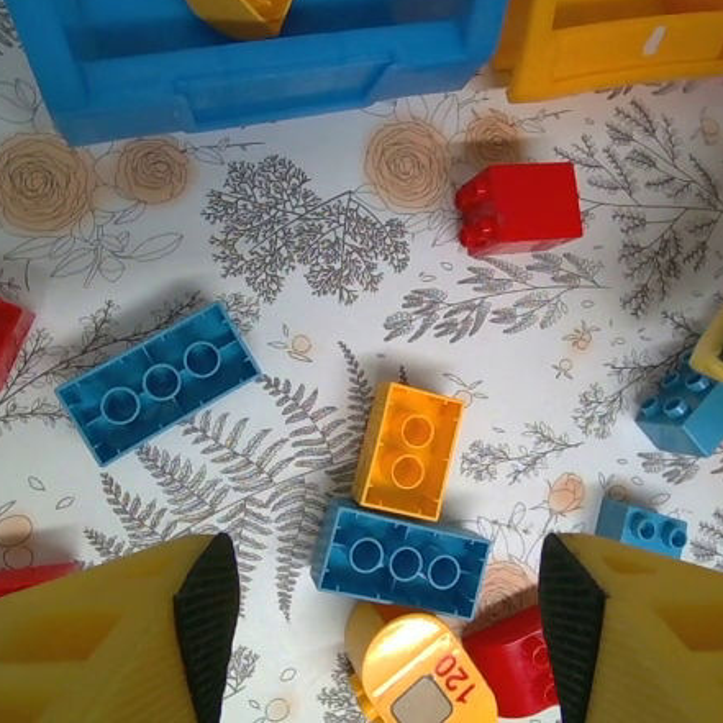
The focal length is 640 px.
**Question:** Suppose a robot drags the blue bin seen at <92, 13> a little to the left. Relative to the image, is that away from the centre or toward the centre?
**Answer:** Away from the centre

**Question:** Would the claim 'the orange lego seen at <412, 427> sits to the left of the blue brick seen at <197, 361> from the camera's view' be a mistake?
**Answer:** Yes

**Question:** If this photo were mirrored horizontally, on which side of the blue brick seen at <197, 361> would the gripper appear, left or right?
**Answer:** Left

